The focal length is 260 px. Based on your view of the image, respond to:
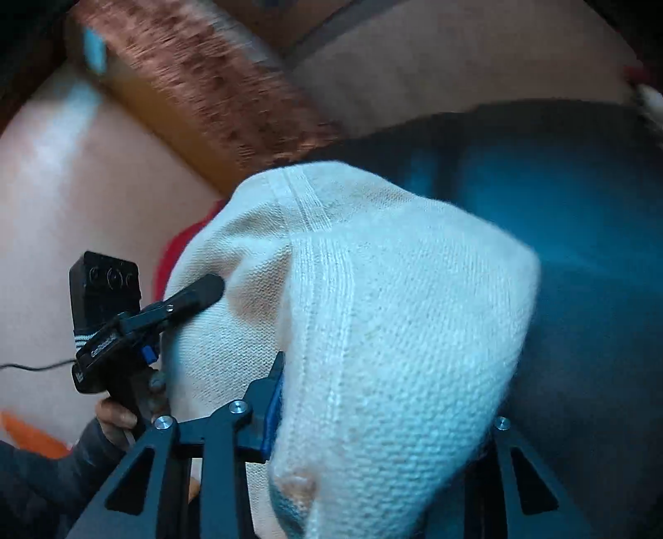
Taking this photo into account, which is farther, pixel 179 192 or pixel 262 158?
pixel 179 192

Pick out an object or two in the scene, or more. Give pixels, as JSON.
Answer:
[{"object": "sweater", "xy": [398, 315]}]

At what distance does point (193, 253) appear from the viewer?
0.16 metres

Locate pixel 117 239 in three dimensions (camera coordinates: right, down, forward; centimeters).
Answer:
(-138.0, -31.4, 120.3)

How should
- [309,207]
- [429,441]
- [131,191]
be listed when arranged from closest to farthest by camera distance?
[429,441] → [309,207] → [131,191]

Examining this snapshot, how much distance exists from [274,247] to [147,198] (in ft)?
5.67

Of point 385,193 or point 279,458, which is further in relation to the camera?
point 385,193

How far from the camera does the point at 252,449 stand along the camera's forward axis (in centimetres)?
6.3

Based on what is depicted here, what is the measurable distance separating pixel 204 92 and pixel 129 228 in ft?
3.76

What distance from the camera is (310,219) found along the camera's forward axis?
144 millimetres

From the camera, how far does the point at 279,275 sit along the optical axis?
13.2 centimetres

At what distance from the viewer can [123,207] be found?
1.18 metres

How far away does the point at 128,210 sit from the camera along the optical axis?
3.975 ft

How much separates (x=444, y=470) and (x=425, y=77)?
0.73m

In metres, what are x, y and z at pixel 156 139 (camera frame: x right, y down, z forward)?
(-1.168, -0.990, 1.198)

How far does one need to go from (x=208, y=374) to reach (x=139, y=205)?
1728 millimetres

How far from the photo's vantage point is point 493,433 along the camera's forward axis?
60 millimetres

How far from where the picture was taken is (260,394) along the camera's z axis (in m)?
0.09
